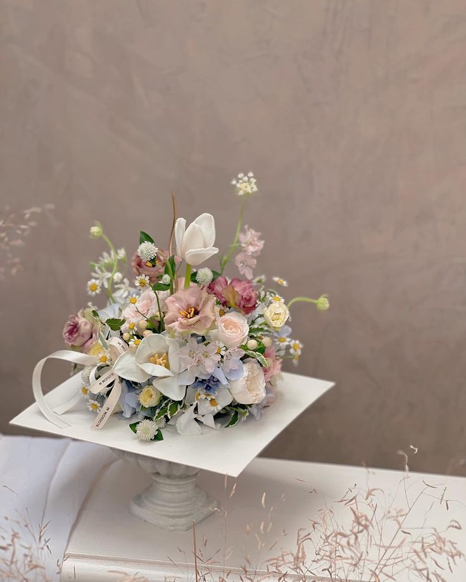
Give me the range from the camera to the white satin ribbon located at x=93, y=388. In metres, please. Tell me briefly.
Estimated at 1.22 m.
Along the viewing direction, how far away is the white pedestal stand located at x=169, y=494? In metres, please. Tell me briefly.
Somewhere near 1.27 m.
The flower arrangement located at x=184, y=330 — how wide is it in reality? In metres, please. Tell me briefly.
That'd be about 0.29 m.
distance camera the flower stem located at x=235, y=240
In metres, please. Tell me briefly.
1.42 m.
